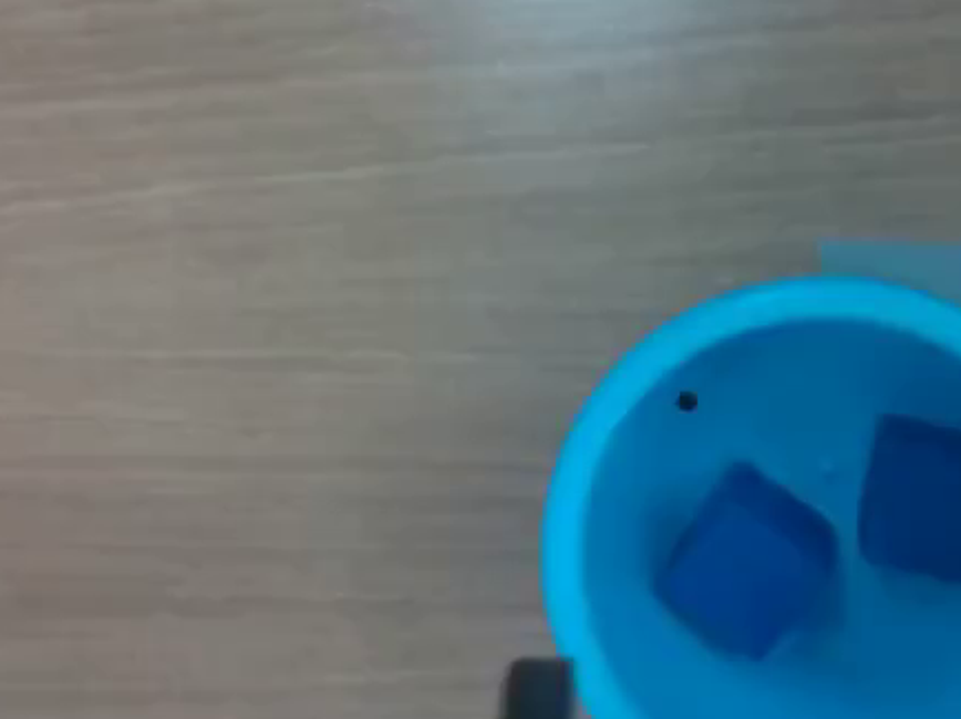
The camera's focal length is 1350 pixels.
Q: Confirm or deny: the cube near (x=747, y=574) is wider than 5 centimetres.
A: No
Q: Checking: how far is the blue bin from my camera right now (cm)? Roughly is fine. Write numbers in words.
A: Twenty-eight centimetres
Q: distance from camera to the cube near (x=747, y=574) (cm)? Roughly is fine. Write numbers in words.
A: Twenty-eight centimetres
